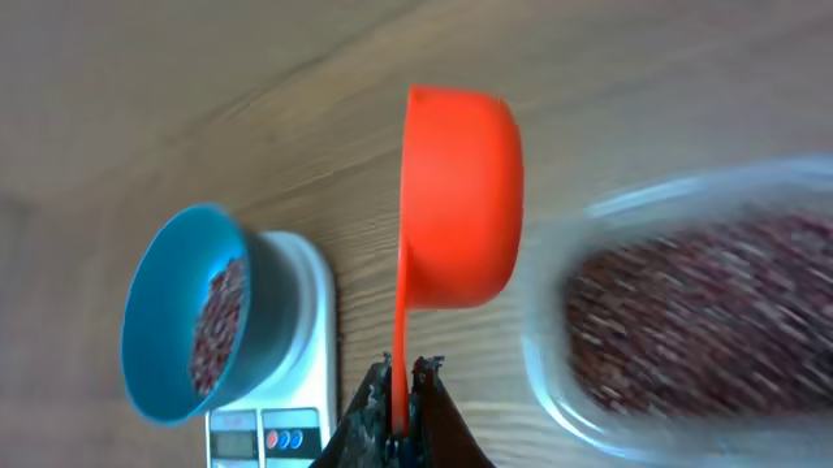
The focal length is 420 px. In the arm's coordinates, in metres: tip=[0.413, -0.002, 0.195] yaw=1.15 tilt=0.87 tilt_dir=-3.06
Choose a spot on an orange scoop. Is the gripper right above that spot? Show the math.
Orange scoop: at (461, 199)
Where the gripper would land: (549, 376)
Gap right in the image: about 0.016 m (measured parallel to the ground, though from here the point appears left of the landing spot)
Gap up in the image: about 0.040 m
Image right, in the arm's axes = (cos(yaw), sin(yaw)) = (cos(1.15), sin(1.15)) = (0.408, 0.913)
Image up, in the arm's axes = (-sin(yaw), cos(yaw)) = (-0.913, 0.408)
Move = gap right * image right + gap up * image up = 0.016 * (0.408, 0.913) + 0.040 * (-0.913, 0.408) = (-0.030, 0.031) m
Goal = tip + move = (0.413, -0.002) + (-0.030, 0.031) = (0.383, 0.029) m
Length of the move = sqrt((-0.030)^2 + 0.031^2) = 0.043 m
Lined up (within 0.02 m)? 0.043 >= 0.02, so no
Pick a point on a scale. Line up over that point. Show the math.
Scale: at (270, 429)
Where the gripper would land: (549, 376)
Gap right in the image: about -0.248 m
Gap up in the image: about -0.048 m
Image right, in the arm's axes = (cos(yaw), sin(yaw)) = (cos(1.15), sin(1.15)) = (0.408, 0.913)
Image up, in the arm's axes = (-sin(yaw), cos(yaw)) = (-0.913, 0.408)
Move = gap right * image right + gap up * image up = -0.248 * (0.408, 0.913) + (-0.048) * (-0.913, 0.408) = (-0.057, -0.246) m
Goal = tip + move = (0.413, -0.002) + (-0.057, -0.246) = (0.356, -0.248) m
Length of the move = sqrt((-0.057)^2 + (-0.246)^2) = 0.253 m
Lined up already (within 0.02 m)? 0.253 >= 0.02, so no
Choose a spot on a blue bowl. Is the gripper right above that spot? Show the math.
Blue bowl: at (201, 239)
Where the gripper would land: (549, 376)
Gap right in the image: about -0.300 m
Gap up in the image: about 0.113 m
Image right, in the arm's axes = (cos(yaw), sin(yaw)) = (cos(1.15), sin(1.15)) = (0.408, 0.913)
Image up, in the arm's axes = (-sin(yaw), cos(yaw)) = (-0.913, 0.408)
Move = gap right * image right + gap up * image up = -0.300 * (0.408, 0.913) + 0.113 * (-0.913, 0.408) = (-0.226, -0.228) m
Goal = tip + move = (0.413, -0.002) + (-0.226, -0.228) = (0.187, -0.230) m
Length of the move = sqrt((-0.226)^2 + (-0.228)^2) = 0.321 m
Lined up (within 0.02 m)? 0.321 >= 0.02, so no
